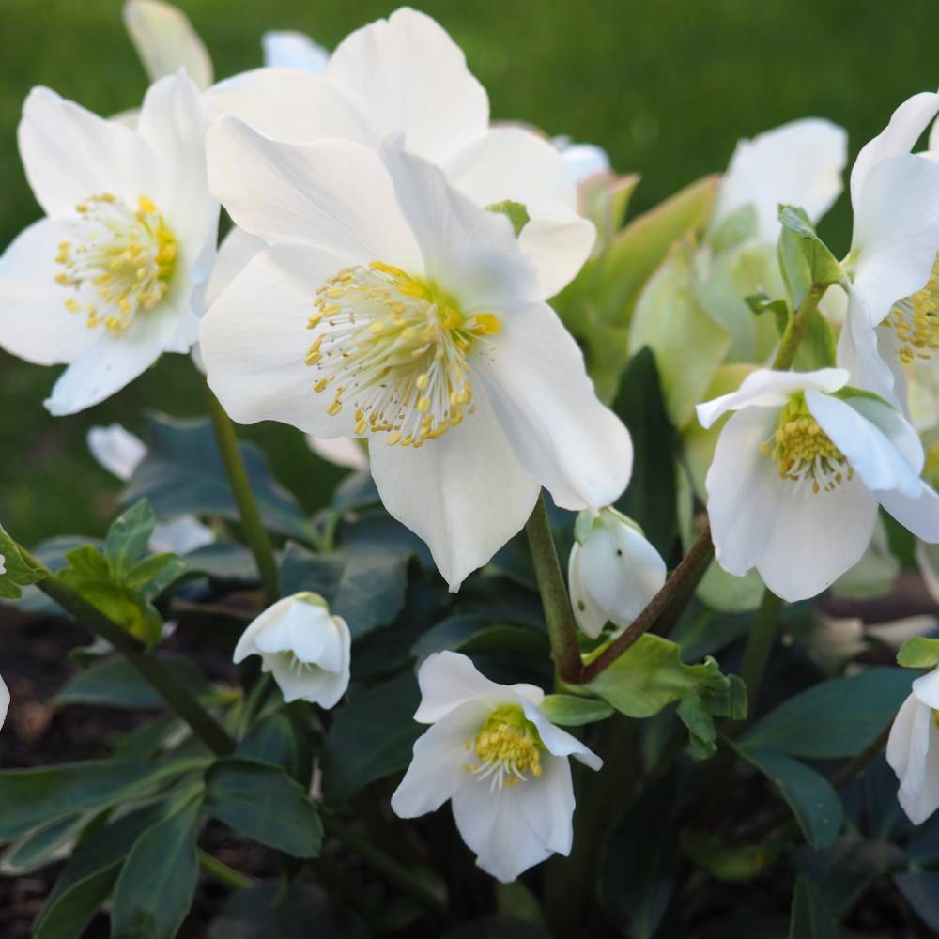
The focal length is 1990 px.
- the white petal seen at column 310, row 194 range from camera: 11.7 in
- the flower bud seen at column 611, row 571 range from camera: 12.3 in
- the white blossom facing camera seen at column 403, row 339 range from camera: 11.9 in
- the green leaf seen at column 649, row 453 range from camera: 14.9 in
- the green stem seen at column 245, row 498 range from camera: 14.5 in
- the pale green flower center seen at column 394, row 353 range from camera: 12.2 in
